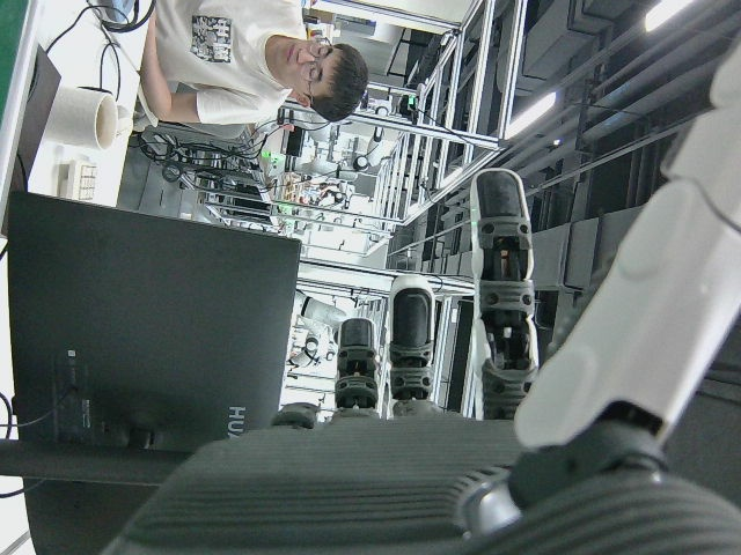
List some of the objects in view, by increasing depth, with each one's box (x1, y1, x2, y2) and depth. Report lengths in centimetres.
- black Huawei monitor: [8, 193, 300, 553], 61.5 cm
- white mug: [44, 86, 119, 149], 77.5 cm
- small white box: [60, 160, 97, 201], 90.2 cm
- black cable: [102, 0, 156, 34], 101.3 cm
- eyeglasses: [307, 38, 333, 104], 141.7 cm

